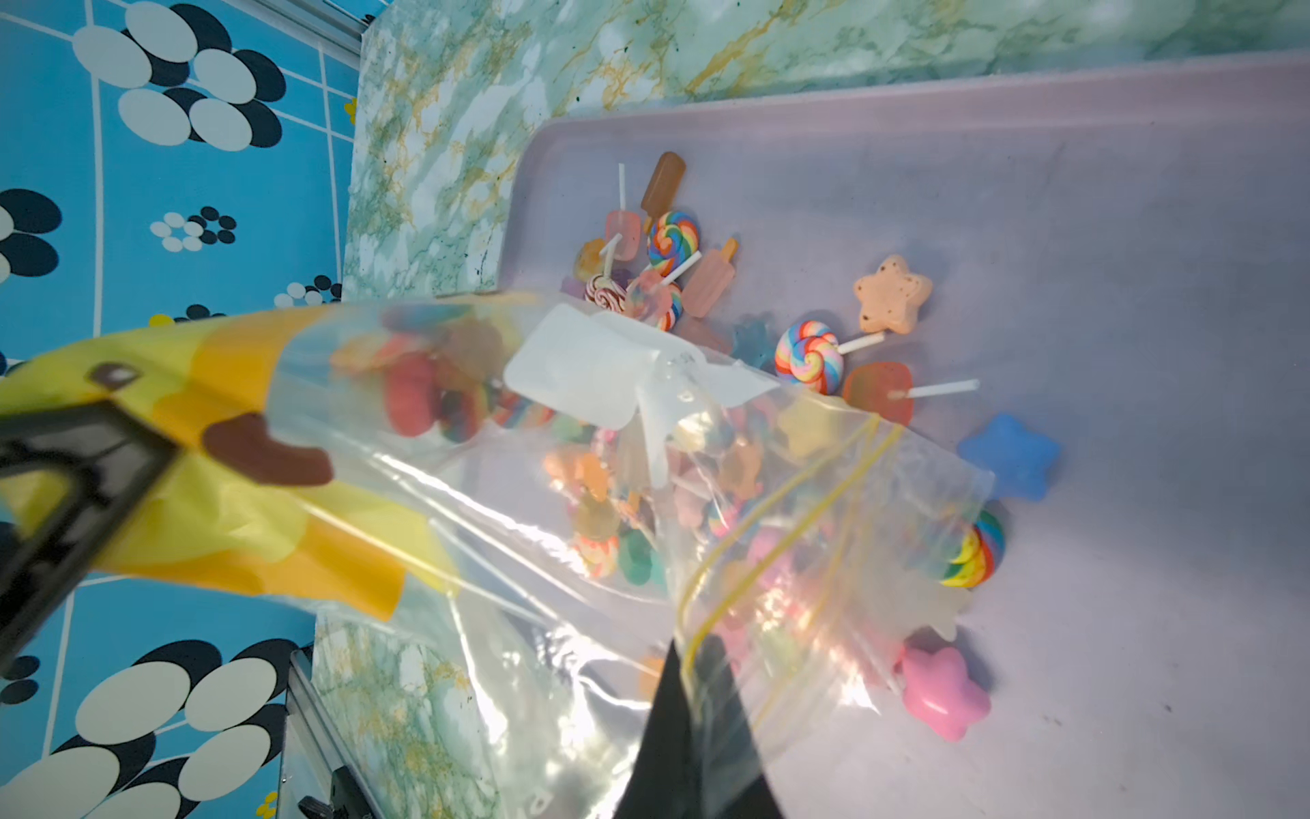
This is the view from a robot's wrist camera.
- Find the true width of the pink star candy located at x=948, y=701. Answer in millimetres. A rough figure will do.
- around 21 mm
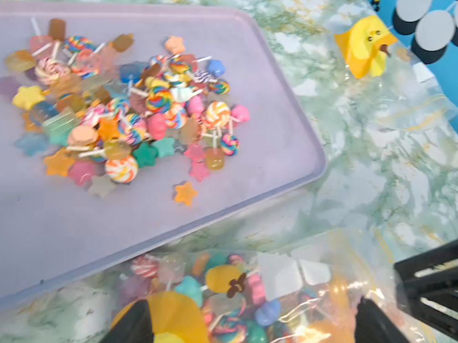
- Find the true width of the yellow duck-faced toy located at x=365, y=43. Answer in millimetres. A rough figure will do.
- around 84 mm
